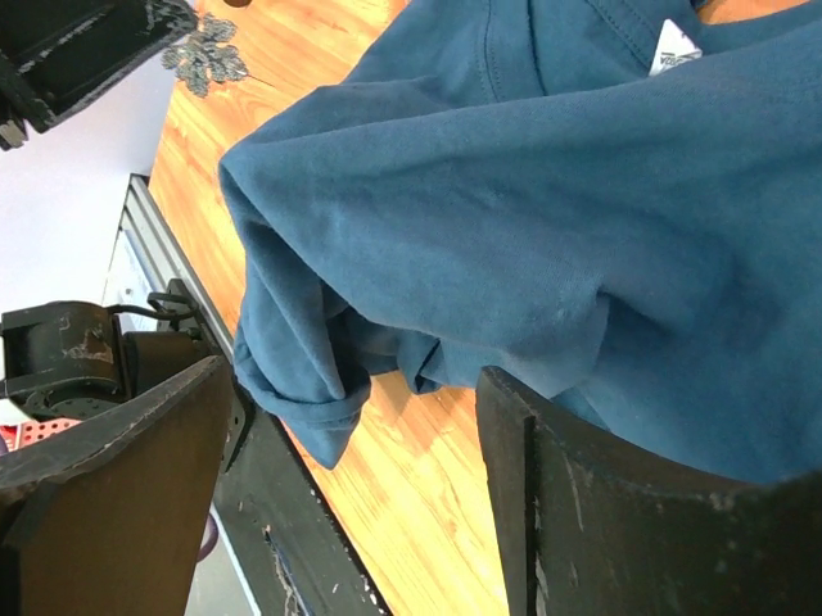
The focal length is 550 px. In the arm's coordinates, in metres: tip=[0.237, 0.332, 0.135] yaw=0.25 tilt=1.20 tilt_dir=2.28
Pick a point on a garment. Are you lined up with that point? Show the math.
Garment: pixel (573, 221)
Spot straight below the gripper: (574, 368)
Offset right in the image ≈ 0.036 m
Offset up in the image ≈ 0.044 m
Image right, in the arm's axes = (cos(yaw), sin(yaw)) = (cos(0.25), sin(0.25)) = (0.969, 0.247)
Image up, in the arm's axes = (-sin(yaw), cos(yaw)) = (-0.247, 0.969)
Move = offset right * image right + offset up * image up = 0.036 * (0.969, 0.247) + 0.044 * (-0.247, 0.969) = (0.024, 0.052) m
Target = tip + move = (0.237, 0.332) + (0.024, 0.052) = (0.261, 0.384) m
Distance to move = sqrt(0.024^2 + 0.052^2) = 0.057 m
Lined up (within 0.02 m)? 0.057 >= 0.02, so no
